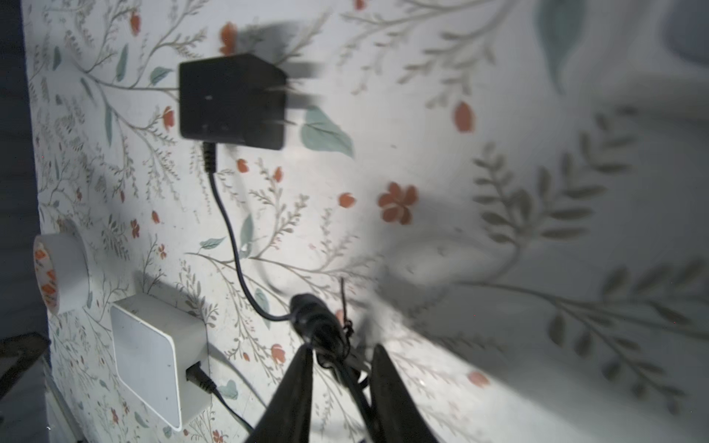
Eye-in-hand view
1. If a function returns true when its first argument is nearer the camera, does `check(the black adapter at (232, 102), the black plug at (195, 374))` return true?
Yes.
2. Could the gripper sweep through the whole left half of the photo and hit the black plug at (195, 374)?
Yes.
